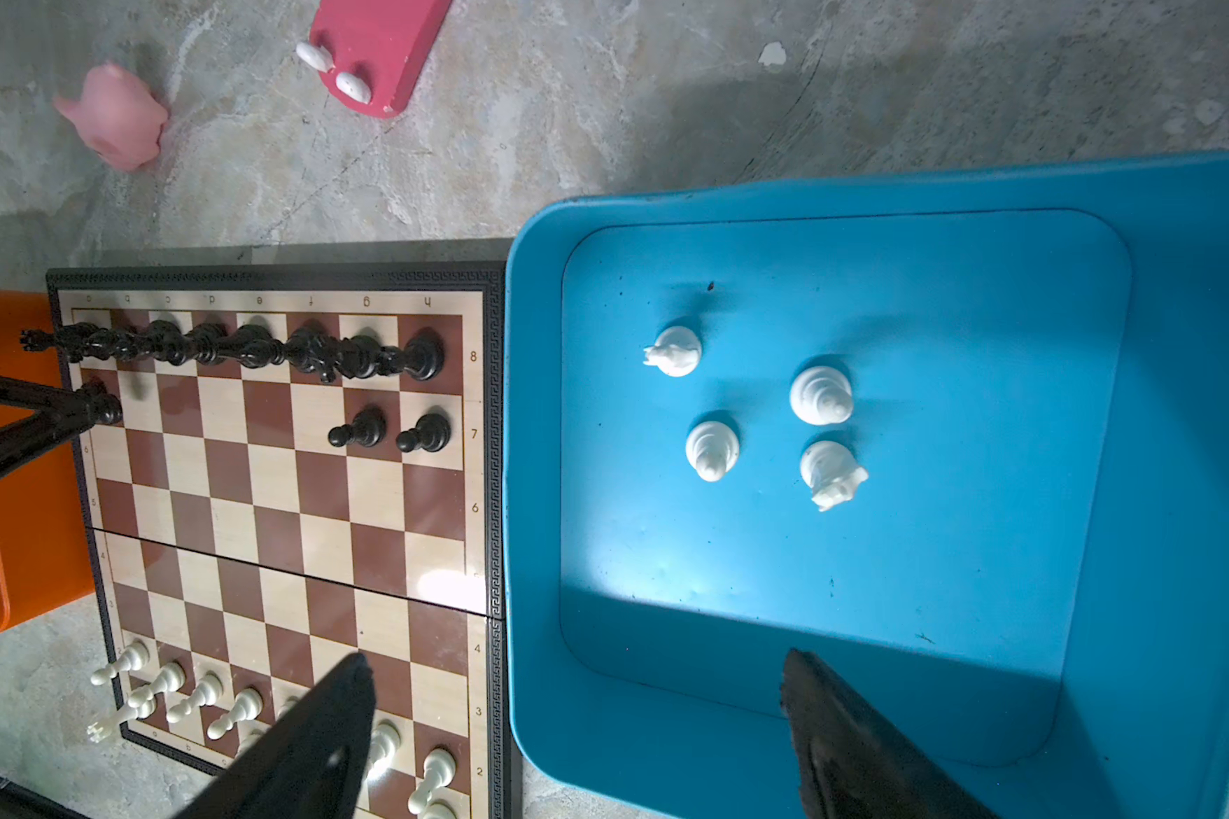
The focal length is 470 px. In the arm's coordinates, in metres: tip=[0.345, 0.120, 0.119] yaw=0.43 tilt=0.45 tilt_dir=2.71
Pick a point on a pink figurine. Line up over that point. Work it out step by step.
Pink figurine: pixel (116, 116)
Going straight down, the gripper lands at: (649, 505)
Offset right in the image ≈ -0.254 m
Offset up in the image ≈ 0.165 m
Image right, in the arm's axes = (cos(yaw), sin(yaw)) = (cos(0.43), sin(0.43)) = (0.909, 0.417)
Image up, in the arm's axes = (-sin(yaw), cos(yaw)) = (-0.417, 0.909)
Move = offset right · image right + offset up · image up = -0.254 · (0.909, 0.417) + 0.165 · (-0.417, 0.909) = (-0.300, 0.044) m
Goal = tip + move = (0.345, 0.120) + (-0.300, 0.044) = (0.045, 0.164) m
Length of the move = √((-0.300)² + 0.044²) = 0.303 m
Lined up to begin with (within 0.02 m)? 0.303 ≥ 0.02, so no
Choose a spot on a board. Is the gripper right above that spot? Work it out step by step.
Board: pixel (284, 551)
Going straight down, the gripper lands at: (649, 505)
Offset right in the image ≈ -0.186 m
Offset up in the image ≈ -0.036 m
Image right, in the arm's axes = (cos(yaw), sin(yaw)) = (cos(0.43), sin(0.43)) = (0.909, 0.417)
Image up, in the arm's axes = (-sin(yaw), cos(yaw)) = (-0.417, 0.909)
Move = offset right · image right + offset up · image up = -0.186 · (0.909, 0.417) + (-0.036) · (-0.417, 0.909) = (-0.154, -0.110) m
Goal = tip + move = (0.345, 0.120) + (-0.154, -0.110) = (0.191, 0.010) m
Length of the move = √((-0.154)² + (-0.110)²) = 0.189 m
Lined up (within 0.02 m)? 0.189 ≥ 0.02, so no
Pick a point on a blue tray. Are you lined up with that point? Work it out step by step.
Blue tray: pixel (1007, 592)
Going straight down, the gripper lands at: (649, 505)
Offset right in the image ≈ 0.124 m
Offset up in the image ≈ -0.018 m
Image right, in the arm's axes = (cos(yaw), sin(yaw)) = (cos(0.43), sin(0.43)) = (0.909, 0.417)
Image up, in the arm's axes = (-sin(yaw), cos(yaw)) = (-0.417, 0.909)
Move = offset right · image right + offset up · image up = 0.124 · (0.909, 0.417) + (-0.018) · (-0.417, 0.909) = (0.120, 0.035) m
Goal = tip + move = (0.345, 0.120) + (0.120, 0.035) = (0.465, 0.155) m
Length of the move = √(0.120² + 0.035²) = 0.125 m
Lined up (within 0.02 m)? 0.125 ≥ 0.02, so no
